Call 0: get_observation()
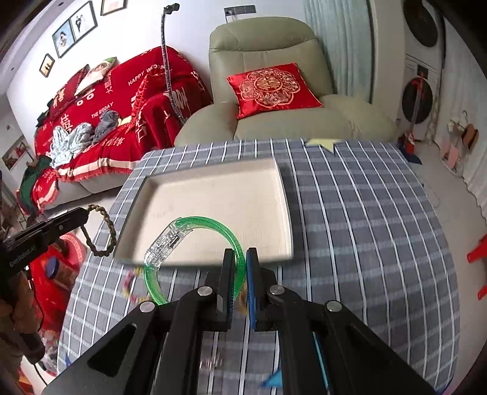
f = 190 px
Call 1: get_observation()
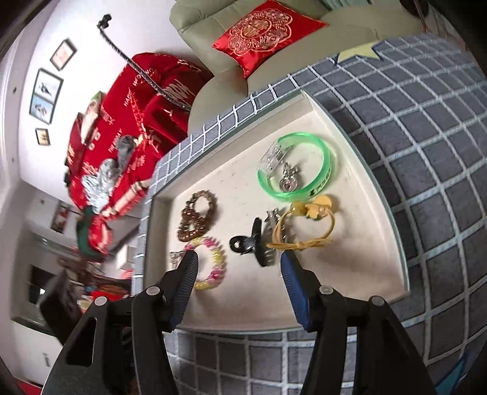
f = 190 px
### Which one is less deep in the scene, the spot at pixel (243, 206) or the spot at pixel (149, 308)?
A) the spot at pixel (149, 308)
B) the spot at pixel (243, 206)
A) the spot at pixel (149, 308)

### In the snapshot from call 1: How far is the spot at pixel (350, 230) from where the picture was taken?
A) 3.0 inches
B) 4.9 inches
B) 4.9 inches

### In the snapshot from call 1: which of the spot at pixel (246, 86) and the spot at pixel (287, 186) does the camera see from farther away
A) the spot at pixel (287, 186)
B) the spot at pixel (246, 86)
B) the spot at pixel (246, 86)

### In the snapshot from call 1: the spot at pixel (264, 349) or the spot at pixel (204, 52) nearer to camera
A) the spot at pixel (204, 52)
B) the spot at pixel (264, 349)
B) the spot at pixel (264, 349)

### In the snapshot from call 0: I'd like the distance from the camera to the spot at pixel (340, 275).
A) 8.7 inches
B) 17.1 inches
A) 8.7 inches

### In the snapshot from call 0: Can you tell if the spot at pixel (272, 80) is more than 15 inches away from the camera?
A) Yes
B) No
A) Yes

